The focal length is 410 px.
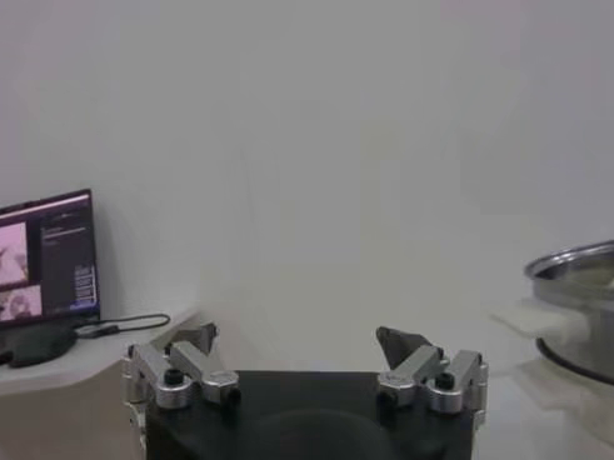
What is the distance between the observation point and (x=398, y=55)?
71.0cm

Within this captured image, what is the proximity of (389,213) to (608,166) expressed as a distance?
333 millimetres

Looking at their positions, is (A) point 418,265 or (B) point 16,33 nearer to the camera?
(A) point 418,265

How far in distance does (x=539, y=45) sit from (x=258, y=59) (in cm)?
46.6

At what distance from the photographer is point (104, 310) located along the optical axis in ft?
2.571

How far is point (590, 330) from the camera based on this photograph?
1.043ft

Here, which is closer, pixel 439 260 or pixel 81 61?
pixel 439 260

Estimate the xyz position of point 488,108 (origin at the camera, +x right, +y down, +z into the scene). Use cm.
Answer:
(29.5, -19.8, 68.7)

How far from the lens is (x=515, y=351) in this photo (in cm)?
68.4

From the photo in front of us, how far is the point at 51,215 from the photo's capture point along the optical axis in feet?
2.549

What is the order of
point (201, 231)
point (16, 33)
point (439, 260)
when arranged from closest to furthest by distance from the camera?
point (439, 260) → point (201, 231) → point (16, 33)

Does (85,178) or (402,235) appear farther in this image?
(85,178)

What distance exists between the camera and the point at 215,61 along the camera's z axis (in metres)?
0.762

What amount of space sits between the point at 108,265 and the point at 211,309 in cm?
23.1

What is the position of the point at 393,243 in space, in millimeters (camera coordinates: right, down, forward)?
(145, 22, 709)

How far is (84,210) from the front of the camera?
0.766 metres

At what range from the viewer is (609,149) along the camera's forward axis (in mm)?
653

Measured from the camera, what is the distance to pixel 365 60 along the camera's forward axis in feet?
2.359

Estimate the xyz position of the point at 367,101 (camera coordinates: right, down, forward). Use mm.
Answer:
(103, -221, 718)

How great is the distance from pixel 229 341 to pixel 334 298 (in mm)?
211

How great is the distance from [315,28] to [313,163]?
0.241 metres

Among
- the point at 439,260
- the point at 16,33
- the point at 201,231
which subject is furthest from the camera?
the point at 16,33
